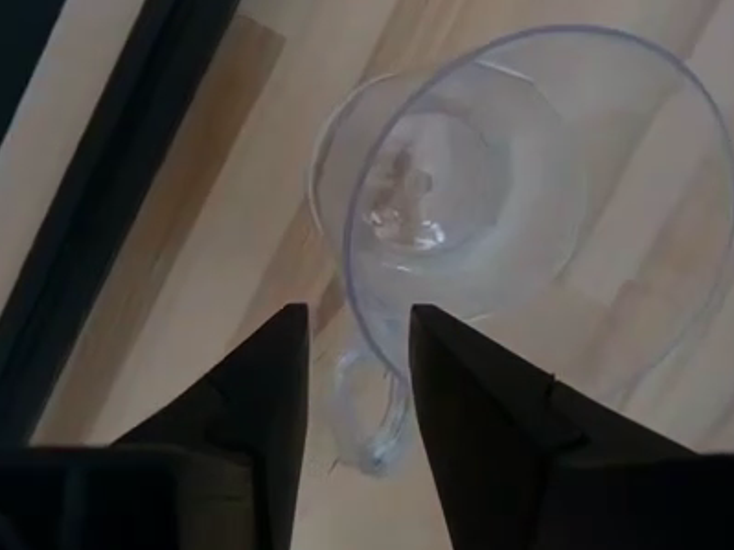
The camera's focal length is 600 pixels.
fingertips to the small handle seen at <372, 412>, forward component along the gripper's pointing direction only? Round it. 0.07 metres from the fingertips.
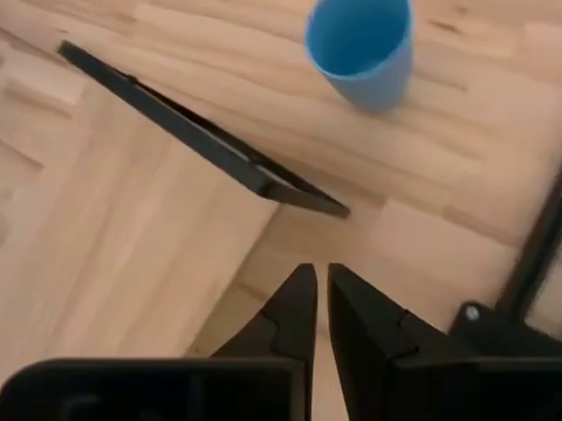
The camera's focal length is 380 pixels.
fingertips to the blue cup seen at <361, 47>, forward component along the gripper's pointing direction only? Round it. 0.29 metres from the fingertips.
